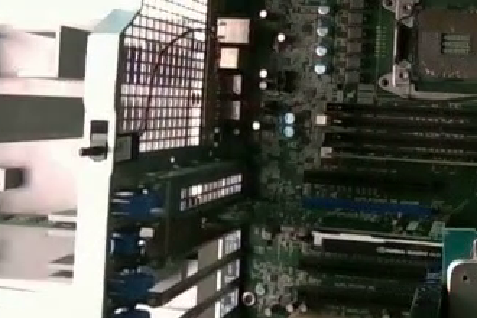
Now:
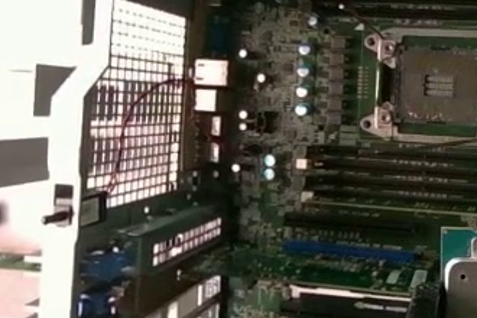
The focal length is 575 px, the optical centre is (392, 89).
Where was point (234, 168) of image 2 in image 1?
[255, 126]
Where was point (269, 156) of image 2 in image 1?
[289, 114]
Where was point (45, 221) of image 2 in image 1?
[82, 154]
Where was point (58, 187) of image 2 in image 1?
[94, 122]
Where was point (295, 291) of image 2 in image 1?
[317, 237]
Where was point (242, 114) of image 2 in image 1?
[262, 73]
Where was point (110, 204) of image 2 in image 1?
[140, 148]
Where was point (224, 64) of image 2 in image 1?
[246, 22]
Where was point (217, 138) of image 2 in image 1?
[238, 96]
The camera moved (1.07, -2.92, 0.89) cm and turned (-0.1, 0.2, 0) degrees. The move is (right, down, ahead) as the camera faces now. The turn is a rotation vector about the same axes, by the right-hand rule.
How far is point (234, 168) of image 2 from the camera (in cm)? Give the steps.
Same point in image 1: (255, 126)
Lens distortion: small
Corrected for the turn = (255, 126) rotated by (0.1, -0.2, 0) degrees = (253, 125)
Disparity in y = 125 - 168 = -43 px
Pixels from centre = 125 - 89 = 36 px
Depth = (focal length * move down - pixels from centre * move ahead) / disparity = (575 * (-2.92) - 36 * 0.89) / (-43) = (-1679 - 32.04) / (-43) = -1711.04 / (-43) = 39.8 cm
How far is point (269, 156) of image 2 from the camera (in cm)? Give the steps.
Same point in image 1: (289, 114)
Lens distortion: small
Corrected for the turn = (289, 114) rotated by (0.1, -0.2, 0) degrees = (287, 113)
Disparity in y = 113 - 156 = -43 px
Pixels from centre = 113 - 89 = 24 px
Depth = (focal length * move down - pixels from centre * move ahead) / disparity = (575 * (-2.92) - 24 * 0.89) / (-43) = (-1679 - 21.36) / (-43) = -1700.36 / (-43) = 39.5 cm
